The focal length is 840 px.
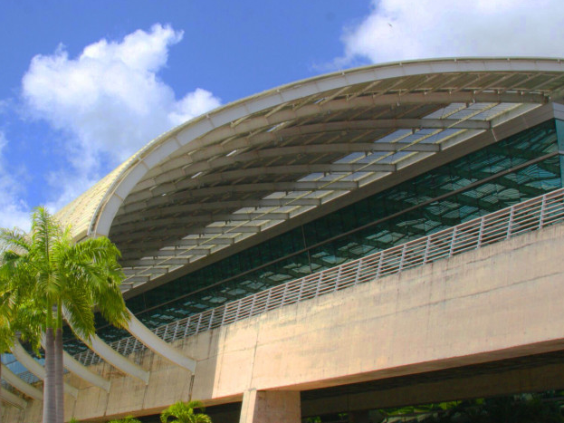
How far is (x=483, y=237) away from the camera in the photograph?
84.3ft

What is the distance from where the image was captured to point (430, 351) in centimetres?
2278

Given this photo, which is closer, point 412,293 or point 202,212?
point 412,293

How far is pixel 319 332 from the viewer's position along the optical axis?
26999mm

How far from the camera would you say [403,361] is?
23.6m

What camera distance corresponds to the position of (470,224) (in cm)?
2525

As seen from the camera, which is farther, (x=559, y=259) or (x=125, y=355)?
(x=125, y=355)

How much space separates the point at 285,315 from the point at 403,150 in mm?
11707

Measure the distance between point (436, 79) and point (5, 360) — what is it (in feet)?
147

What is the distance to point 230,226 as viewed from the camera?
49276 millimetres

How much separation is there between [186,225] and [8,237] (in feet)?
70.3

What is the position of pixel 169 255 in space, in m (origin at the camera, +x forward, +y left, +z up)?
(52.89, 7.13, -2.82)

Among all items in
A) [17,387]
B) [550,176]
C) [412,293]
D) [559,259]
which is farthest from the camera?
[17,387]

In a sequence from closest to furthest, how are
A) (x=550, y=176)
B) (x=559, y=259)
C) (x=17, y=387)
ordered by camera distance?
(x=559, y=259), (x=550, y=176), (x=17, y=387)

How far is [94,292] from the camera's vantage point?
24.3 meters

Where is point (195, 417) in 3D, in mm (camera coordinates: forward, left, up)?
(30364, 3140, -7502)

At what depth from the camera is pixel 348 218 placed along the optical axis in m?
43.7

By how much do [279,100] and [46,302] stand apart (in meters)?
11.2

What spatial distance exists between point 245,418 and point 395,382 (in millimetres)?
9290

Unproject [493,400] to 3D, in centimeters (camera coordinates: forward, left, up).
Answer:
(4293, -1072, -960)

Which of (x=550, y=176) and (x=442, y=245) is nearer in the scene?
(x=442, y=245)

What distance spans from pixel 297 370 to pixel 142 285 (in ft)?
115

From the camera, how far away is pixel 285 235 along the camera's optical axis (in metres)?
48.0
